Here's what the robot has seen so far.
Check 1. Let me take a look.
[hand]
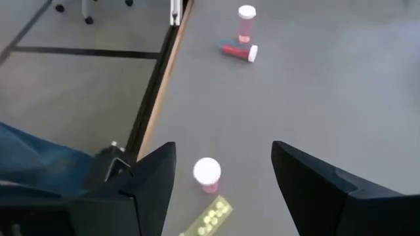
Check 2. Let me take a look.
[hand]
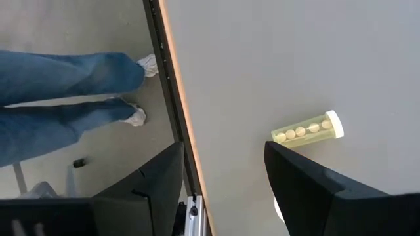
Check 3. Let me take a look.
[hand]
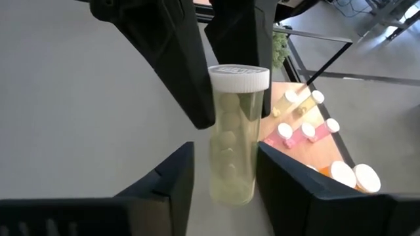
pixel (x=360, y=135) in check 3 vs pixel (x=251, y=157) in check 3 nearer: Pixel (x=251, y=157) in check 3
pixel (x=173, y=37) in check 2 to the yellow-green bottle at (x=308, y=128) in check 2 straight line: 0.182 m
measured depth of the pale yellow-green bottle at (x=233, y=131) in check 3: 0.086 m
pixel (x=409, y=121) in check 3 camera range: 2.097 m
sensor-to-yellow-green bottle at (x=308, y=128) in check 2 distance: 0.208 m
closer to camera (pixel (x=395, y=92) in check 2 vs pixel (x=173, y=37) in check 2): Pixel (x=395, y=92) in check 2
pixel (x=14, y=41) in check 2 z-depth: 1.414 m
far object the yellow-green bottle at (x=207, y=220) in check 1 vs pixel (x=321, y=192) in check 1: The yellow-green bottle at (x=207, y=220) in check 1
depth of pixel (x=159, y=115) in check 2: 1.160 m
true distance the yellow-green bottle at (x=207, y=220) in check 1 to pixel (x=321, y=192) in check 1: 0.187 m
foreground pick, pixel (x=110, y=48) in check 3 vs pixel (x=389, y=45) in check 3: Pixel (x=110, y=48) in check 3
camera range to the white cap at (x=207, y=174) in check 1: 0.204 m
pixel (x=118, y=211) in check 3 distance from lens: 0.034 m
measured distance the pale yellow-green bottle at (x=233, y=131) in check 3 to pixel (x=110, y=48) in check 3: 0.467 m
